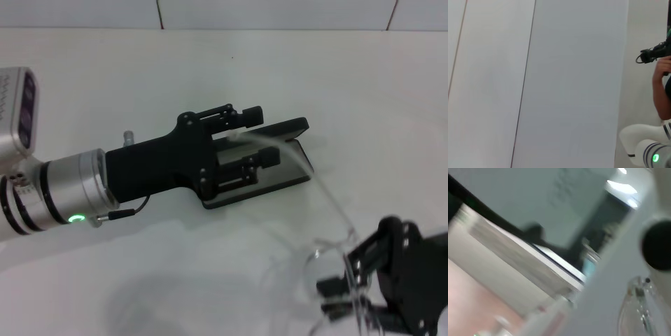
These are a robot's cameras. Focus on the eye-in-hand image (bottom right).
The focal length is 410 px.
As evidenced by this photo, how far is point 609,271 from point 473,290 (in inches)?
100.55

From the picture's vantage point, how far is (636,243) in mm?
796

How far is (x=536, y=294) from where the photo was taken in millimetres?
3492

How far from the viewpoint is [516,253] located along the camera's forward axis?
11.932 feet

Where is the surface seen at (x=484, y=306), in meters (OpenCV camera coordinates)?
(-0.556, 0.402, 3.095)

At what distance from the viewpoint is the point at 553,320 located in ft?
5.898

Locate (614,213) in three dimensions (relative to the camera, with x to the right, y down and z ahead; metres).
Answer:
(0.464, -0.332, 3.434)

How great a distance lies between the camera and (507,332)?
213.4 cm

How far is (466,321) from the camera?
2686mm

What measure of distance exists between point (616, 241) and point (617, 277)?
7.2 centimetres

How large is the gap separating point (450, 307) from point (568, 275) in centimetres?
115.5

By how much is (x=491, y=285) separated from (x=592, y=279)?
2785 mm

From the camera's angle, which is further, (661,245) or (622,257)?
(622,257)

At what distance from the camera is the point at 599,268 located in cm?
82.2

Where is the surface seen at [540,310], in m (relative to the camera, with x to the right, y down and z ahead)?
(-0.087, 0.271, 1.919)

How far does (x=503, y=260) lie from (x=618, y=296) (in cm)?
289.2

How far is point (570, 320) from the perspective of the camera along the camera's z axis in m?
0.831

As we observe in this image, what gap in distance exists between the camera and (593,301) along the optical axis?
2.683 feet

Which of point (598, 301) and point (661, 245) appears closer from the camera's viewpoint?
point (661, 245)

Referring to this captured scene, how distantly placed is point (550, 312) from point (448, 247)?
6.841 feet
